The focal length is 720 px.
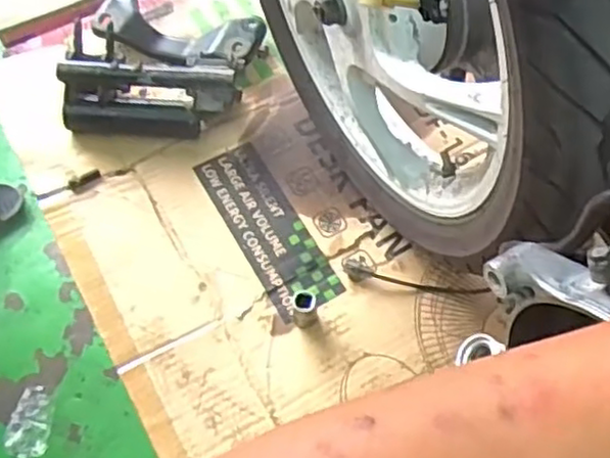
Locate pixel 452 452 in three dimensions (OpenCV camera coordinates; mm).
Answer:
(42, 63, 207)

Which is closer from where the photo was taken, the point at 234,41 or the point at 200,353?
the point at 200,353

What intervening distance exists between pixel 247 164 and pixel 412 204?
0.219 m

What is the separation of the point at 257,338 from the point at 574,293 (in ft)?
1.323

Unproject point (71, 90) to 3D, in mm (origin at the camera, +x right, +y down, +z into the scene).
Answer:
(-250, -148, 776)

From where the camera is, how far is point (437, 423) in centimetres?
21.3

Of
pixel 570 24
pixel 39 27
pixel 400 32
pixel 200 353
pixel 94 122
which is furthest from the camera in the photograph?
pixel 39 27

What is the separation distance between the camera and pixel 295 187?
0.775 metres

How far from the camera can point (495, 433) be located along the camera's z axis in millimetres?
209

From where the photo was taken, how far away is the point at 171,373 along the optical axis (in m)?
0.675

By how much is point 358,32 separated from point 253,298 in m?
0.290

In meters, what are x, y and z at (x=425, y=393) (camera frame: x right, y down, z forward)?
(0.037, 0.051, 0.224)

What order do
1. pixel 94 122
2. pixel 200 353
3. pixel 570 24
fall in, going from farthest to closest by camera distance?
pixel 94 122 → pixel 200 353 → pixel 570 24

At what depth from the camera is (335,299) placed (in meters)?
0.720

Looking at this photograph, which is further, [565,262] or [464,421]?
[565,262]

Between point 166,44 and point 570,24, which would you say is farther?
point 166,44

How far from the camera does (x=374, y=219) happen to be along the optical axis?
2.485 feet

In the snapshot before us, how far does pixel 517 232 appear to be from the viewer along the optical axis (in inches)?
18.41

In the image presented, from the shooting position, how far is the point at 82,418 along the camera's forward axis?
1.399 meters

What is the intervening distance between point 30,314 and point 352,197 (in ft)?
3.154

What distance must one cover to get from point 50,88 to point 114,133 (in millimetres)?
115

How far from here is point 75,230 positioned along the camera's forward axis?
74.5 centimetres

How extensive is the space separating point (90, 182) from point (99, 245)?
2.91 inches
